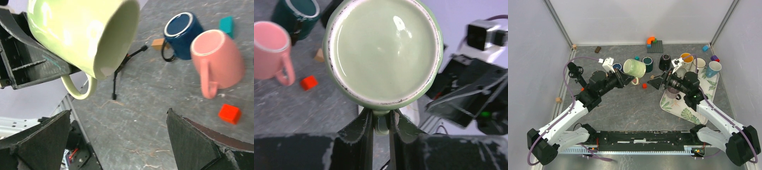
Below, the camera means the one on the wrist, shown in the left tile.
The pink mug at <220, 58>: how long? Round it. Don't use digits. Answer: twelve centimetres
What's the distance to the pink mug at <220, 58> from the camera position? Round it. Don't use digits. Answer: twenty-nine centimetres
